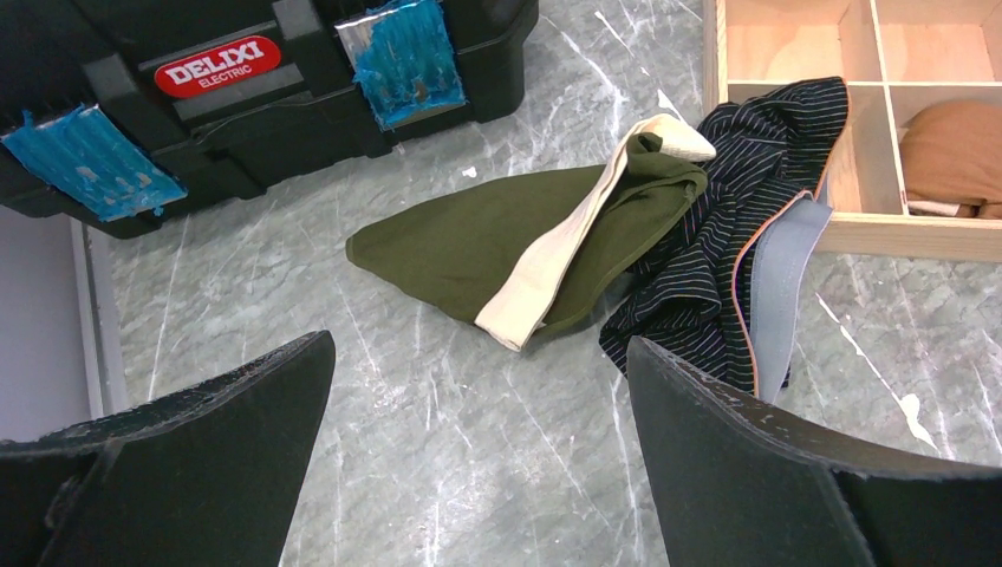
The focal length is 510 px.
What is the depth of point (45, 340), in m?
0.423
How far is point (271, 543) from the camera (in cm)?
11.1
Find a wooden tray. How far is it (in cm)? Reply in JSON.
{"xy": [912, 50], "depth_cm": 42.1}
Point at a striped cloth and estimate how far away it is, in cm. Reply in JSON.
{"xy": [774, 135], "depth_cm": 34.5}
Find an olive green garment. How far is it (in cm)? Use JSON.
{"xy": [447, 247], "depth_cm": 39.2}
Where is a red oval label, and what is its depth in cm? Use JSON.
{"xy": [234, 62], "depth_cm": 32.1}
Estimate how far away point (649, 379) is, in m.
0.127
